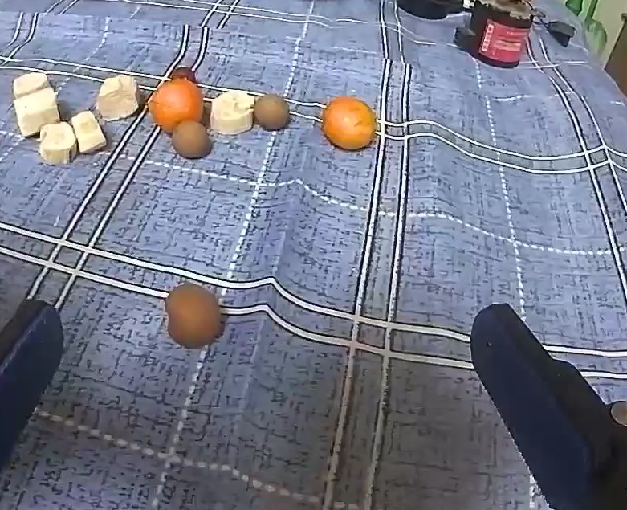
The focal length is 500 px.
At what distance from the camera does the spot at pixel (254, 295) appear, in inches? Roughly 8.8 in.
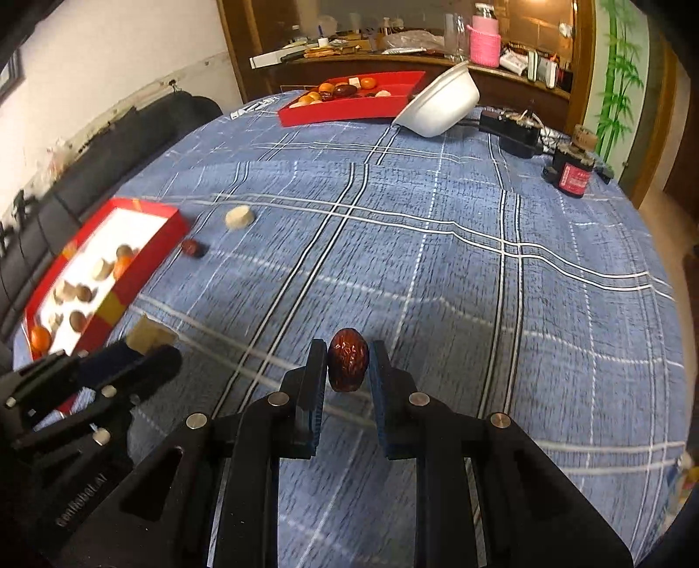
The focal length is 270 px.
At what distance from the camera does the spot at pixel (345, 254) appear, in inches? Roughly 8.3 in.
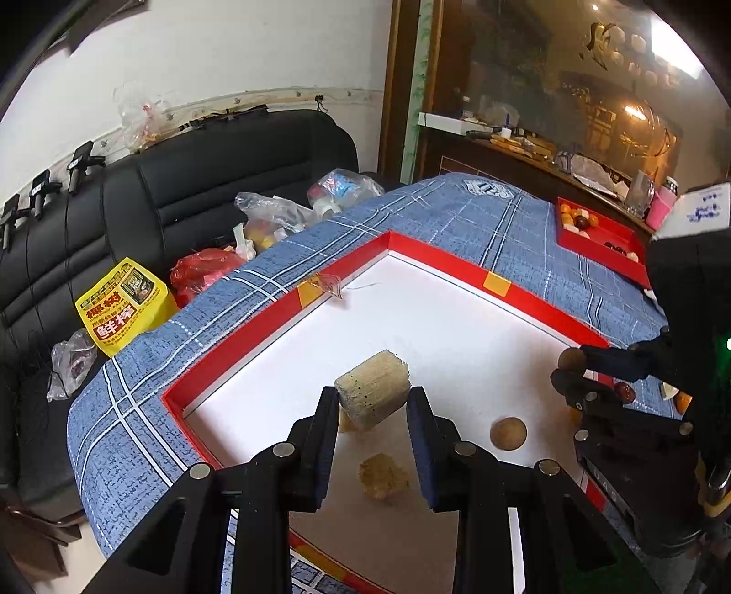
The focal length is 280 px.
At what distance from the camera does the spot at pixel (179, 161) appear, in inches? Roughly 26.5 in.
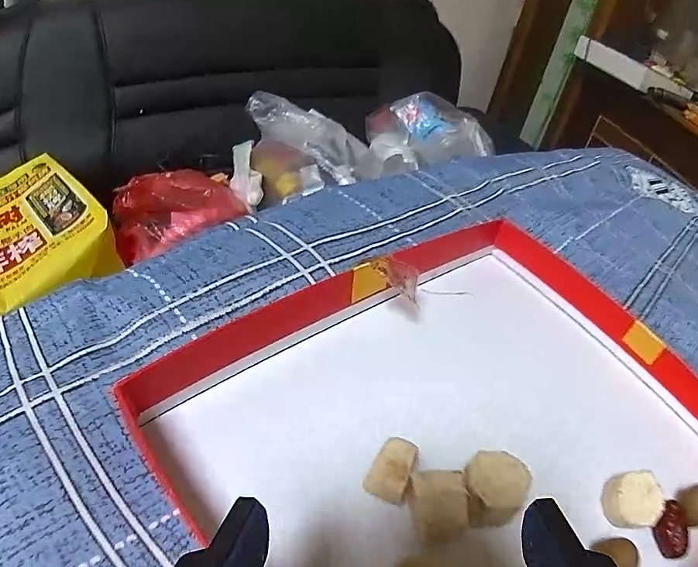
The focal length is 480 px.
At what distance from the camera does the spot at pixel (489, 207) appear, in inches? Roughly 14.7 in.
